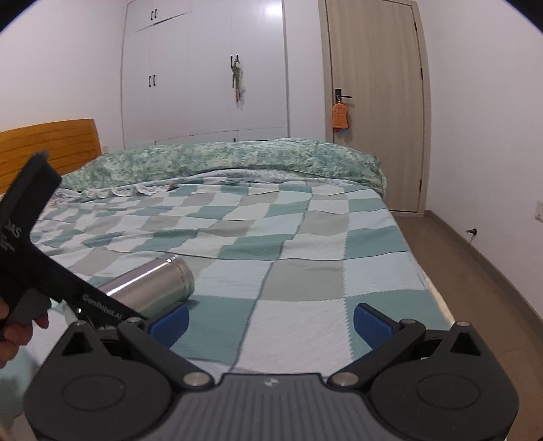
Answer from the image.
Find the bedspread and give the pixel.
Answer: (305, 271)
Distance of the rolled green quilt at (220, 159) from the lens? Roughly is fine. Say it as you would aloud.
Answer: Nine hundred ninety-five millimetres
Of the two, the floor at (475, 271) and the spot at pixel (231, 296), which one is farther back?
Answer: The floor at (475, 271)
